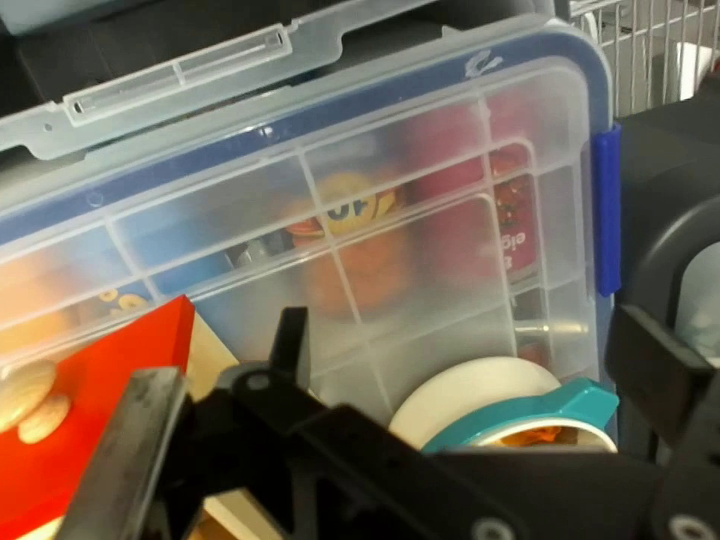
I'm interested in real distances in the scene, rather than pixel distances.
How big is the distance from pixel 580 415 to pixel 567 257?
0.281 feet

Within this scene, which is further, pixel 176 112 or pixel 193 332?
pixel 176 112

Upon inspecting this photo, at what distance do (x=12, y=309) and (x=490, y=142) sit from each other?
0.231 meters

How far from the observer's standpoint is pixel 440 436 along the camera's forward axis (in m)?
0.285

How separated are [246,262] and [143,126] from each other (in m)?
0.088

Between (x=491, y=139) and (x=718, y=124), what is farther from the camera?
(x=718, y=124)

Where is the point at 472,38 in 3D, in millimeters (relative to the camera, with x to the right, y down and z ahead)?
(49, -102, 242)

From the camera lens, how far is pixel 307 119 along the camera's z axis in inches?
9.27

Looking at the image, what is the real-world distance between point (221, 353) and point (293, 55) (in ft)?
0.493

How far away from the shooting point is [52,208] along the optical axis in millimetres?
231

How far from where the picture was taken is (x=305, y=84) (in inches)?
9.62

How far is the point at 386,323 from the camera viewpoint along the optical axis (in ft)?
0.993

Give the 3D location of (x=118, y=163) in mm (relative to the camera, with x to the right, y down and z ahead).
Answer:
(-101, -45, 232)

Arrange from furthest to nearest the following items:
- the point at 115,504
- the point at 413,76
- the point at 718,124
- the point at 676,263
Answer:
the point at 718,124, the point at 676,263, the point at 413,76, the point at 115,504

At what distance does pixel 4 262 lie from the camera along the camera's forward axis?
9.28 inches

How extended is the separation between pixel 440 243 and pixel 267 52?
0.422 feet

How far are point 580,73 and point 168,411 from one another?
23.2 centimetres

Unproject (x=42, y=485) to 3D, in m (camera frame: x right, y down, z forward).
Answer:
(-0.108, 0.073, 0.187)

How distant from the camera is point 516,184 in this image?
27.4cm

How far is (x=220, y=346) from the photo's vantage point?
258 mm

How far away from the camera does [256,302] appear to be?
276 mm

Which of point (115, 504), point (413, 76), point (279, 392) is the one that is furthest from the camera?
point (413, 76)
